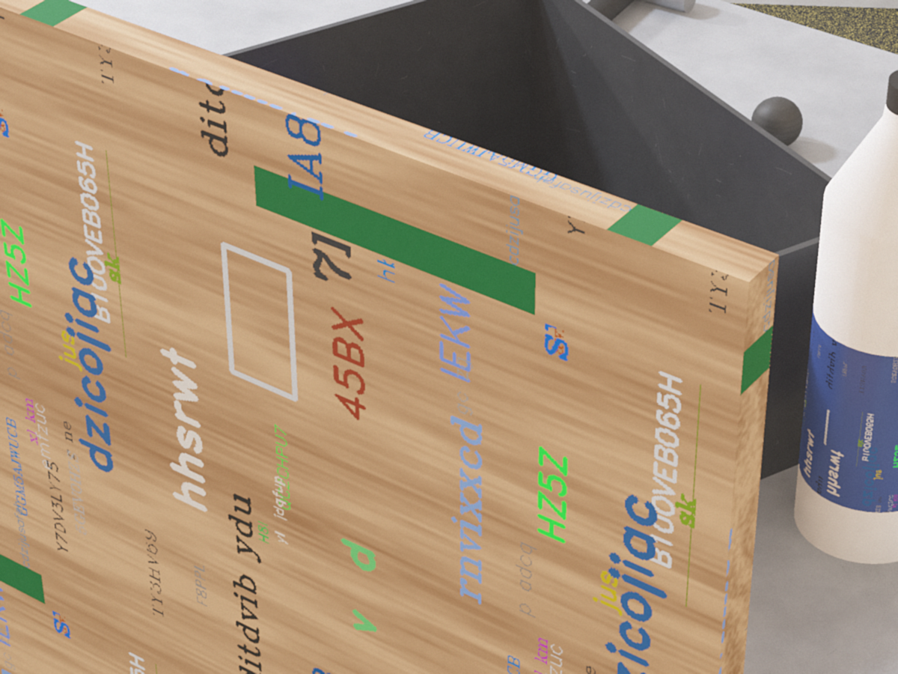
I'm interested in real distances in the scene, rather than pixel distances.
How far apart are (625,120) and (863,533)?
0.385m

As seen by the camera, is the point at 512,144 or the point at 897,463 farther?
the point at 512,144

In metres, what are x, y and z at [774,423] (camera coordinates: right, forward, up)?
(0.205, 1.573, -0.054)

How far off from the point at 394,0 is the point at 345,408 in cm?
120.0

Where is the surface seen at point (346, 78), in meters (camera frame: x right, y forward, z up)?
(-0.073, 1.767, 0.183)

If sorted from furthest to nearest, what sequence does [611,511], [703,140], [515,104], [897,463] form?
[515,104]
[703,140]
[897,463]
[611,511]

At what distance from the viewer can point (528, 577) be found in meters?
0.962

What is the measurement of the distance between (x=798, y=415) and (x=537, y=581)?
2.136 feet

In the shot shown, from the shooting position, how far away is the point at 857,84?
2012 millimetres

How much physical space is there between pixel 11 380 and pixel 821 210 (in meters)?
0.649

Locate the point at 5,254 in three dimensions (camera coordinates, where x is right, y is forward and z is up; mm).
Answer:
(-188, 1063, 35)

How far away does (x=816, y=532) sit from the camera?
1534 mm

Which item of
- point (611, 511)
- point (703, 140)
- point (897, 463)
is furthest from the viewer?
point (703, 140)

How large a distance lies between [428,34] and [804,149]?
330 millimetres

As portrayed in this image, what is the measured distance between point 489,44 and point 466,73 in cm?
2.6

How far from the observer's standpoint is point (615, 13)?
6.849ft

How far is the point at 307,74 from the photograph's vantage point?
174.7cm

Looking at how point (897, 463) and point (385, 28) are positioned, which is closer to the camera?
point (897, 463)

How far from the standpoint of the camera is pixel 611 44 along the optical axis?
5.720 feet

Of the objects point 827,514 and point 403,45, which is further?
point 403,45

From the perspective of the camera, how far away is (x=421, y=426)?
0.957 meters

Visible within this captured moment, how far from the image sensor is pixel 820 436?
149.6 centimetres

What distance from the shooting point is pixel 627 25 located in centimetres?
209.7
